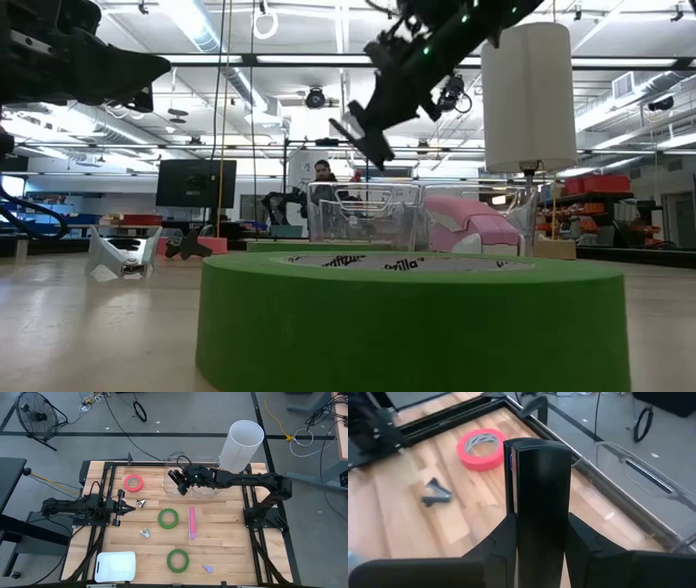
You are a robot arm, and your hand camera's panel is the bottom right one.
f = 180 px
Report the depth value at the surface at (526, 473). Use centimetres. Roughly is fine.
9 centimetres.

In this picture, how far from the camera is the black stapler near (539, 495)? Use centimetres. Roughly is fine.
9 centimetres.

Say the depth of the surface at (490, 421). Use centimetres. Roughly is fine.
50 centimetres.

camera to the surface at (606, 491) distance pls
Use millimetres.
339 millimetres.

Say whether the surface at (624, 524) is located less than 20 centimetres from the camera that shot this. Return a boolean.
False

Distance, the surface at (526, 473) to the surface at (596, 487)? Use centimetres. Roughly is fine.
31 centimetres.

